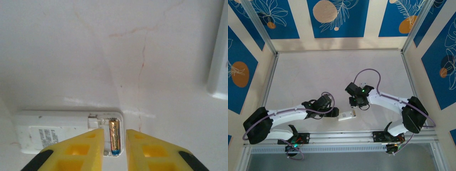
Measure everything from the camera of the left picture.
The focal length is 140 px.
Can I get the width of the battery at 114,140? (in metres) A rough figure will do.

0.01 metres

